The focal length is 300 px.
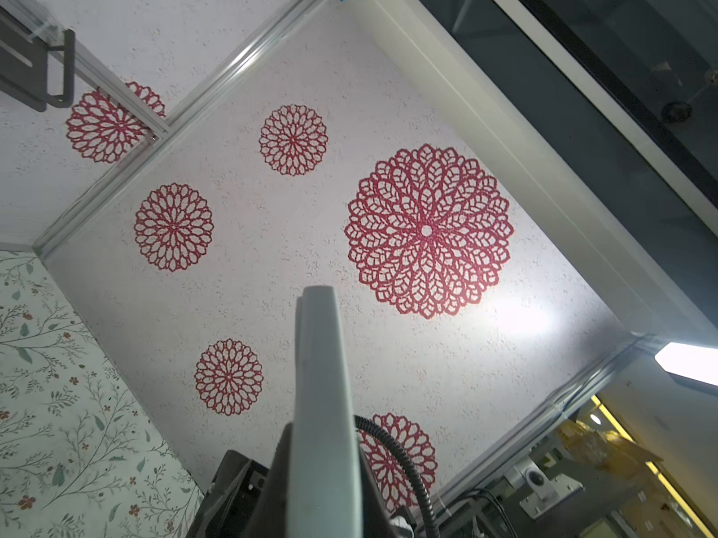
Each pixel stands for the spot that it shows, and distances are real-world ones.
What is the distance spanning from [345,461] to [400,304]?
67.8 cm

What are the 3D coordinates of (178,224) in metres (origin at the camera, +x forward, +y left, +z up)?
(0.703, 0.455, 0.104)

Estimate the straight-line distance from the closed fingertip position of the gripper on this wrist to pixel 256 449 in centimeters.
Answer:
74.0

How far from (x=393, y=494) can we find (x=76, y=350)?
0.76 meters

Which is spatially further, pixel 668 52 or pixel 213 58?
pixel 668 52

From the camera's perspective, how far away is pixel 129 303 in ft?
2.26

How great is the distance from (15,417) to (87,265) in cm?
40.1

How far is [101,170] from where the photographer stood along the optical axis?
64.6 centimetres

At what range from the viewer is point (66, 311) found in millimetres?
592

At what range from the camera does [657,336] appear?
0.69 metres

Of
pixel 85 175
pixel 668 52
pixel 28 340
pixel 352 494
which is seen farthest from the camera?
pixel 668 52

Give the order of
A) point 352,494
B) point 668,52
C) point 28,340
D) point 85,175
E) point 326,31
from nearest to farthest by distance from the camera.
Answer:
point 352,494 < point 28,340 < point 85,175 < point 326,31 < point 668,52

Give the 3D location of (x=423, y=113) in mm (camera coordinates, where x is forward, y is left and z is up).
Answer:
(749, -147, 350)

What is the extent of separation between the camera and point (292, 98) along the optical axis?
0.73m

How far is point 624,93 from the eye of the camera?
1.60m

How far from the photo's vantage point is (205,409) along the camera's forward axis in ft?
2.27

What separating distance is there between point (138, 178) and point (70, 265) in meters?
0.28

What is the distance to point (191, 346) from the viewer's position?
2.285ft

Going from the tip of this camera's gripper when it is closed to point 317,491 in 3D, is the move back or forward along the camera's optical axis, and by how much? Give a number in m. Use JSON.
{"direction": "back", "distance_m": 0.038}

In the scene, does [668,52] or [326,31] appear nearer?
[326,31]

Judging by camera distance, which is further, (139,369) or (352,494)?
(139,369)

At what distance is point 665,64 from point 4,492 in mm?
3371

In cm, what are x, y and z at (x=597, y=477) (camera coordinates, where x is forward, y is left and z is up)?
(63.9, -43.9, -36.5)

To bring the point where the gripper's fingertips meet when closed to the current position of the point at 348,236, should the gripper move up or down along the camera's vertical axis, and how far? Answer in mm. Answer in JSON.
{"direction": "up", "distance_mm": 124}

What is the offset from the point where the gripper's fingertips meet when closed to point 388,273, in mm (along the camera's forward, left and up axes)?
(638, -77, 41)

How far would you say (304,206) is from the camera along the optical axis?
2.375ft

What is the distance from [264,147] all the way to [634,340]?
91.3cm
